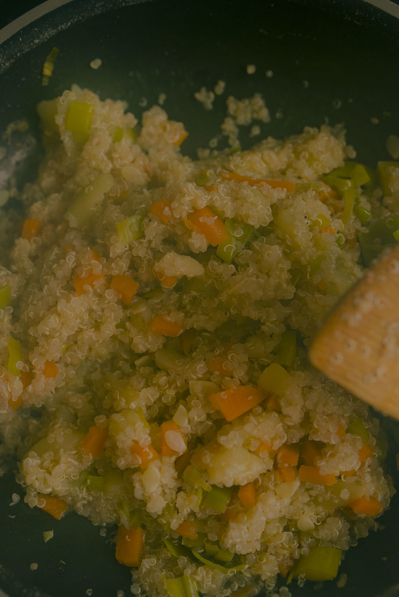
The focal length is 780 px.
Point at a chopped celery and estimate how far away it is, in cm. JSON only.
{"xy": [89, 200], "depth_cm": 24.6}
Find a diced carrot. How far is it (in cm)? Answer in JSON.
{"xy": [258, 181], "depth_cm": 24.0}
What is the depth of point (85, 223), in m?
0.247
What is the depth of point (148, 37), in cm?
26.1
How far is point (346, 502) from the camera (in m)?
0.225
